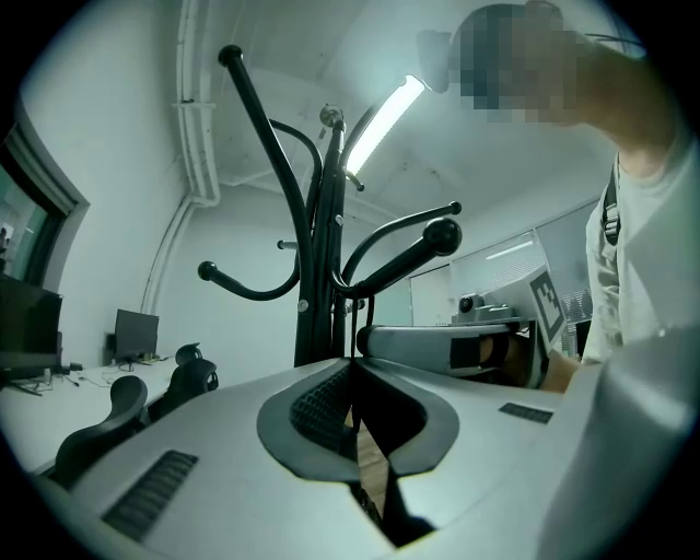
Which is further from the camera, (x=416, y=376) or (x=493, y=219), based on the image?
(x=493, y=219)

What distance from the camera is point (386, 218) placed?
3.323 meters

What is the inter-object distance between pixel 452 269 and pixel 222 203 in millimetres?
3717

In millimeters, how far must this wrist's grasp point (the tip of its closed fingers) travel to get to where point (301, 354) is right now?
63

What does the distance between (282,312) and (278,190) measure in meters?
1.923

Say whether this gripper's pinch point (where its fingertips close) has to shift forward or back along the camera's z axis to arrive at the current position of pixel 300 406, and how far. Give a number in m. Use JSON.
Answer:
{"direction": "back", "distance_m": 0.052}

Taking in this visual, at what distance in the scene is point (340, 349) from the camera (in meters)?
0.156

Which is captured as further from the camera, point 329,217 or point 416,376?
point 329,217

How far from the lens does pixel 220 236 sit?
1.871 m

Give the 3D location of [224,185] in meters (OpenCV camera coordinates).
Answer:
(-1.964, -1.452, 1.999)

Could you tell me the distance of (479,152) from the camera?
1688 mm

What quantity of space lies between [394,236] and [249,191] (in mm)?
3011

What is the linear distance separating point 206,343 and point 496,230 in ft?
13.555

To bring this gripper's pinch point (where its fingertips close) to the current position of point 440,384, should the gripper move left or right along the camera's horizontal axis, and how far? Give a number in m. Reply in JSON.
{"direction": "right", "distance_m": 0.034}

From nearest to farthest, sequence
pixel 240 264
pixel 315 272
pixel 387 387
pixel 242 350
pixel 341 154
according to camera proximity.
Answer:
pixel 387 387 < pixel 315 272 < pixel 341 154 < pixel 242 350 < pixel 240 264

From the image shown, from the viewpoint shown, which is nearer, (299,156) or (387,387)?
(387,387)

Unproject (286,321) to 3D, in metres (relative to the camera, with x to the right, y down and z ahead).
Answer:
(-0.868, 0.571, 2.086)

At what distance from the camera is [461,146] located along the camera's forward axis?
168.8cm

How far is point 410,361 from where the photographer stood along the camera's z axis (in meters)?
0.096

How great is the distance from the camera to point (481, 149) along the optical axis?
64.20 inches

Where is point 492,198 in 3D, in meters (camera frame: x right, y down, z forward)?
(2.174, -1.229, 1.925)

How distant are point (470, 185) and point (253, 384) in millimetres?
3413

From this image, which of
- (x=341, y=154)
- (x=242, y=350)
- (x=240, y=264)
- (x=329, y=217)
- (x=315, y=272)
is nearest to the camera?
(x=315, y=272)

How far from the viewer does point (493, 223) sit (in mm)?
1921

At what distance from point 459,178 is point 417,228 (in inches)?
49.73

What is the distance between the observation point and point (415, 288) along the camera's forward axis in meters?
3.168

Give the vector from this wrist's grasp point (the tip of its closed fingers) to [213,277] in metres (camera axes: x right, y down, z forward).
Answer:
(-0.153, -0.055, 0.036)
